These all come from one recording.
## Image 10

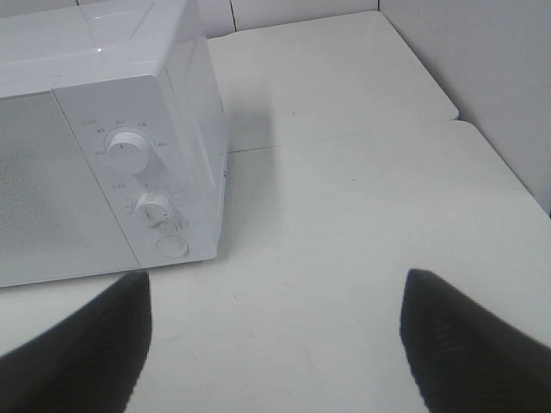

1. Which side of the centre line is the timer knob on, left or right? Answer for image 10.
Left.
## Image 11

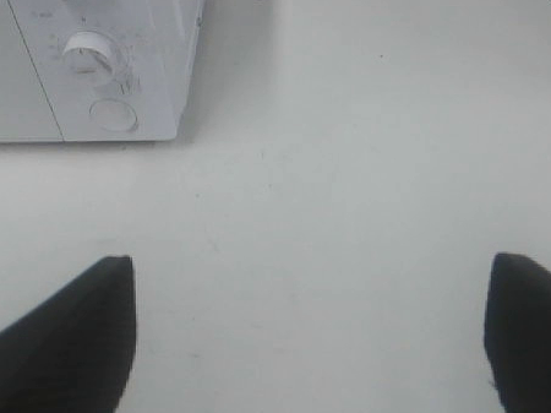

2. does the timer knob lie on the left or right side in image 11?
Left.
